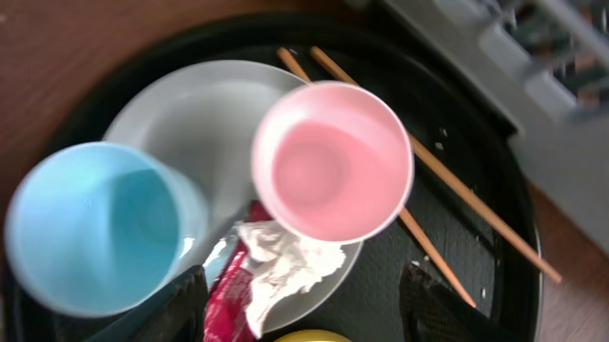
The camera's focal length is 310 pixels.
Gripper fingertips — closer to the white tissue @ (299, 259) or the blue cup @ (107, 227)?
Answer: the white tissue
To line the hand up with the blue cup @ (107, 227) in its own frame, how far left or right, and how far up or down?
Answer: 4.6 inches left, then 1.5 inches down
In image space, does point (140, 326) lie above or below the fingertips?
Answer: below
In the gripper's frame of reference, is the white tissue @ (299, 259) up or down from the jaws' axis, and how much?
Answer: 3.1 inches down
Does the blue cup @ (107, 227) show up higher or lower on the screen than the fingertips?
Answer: higher
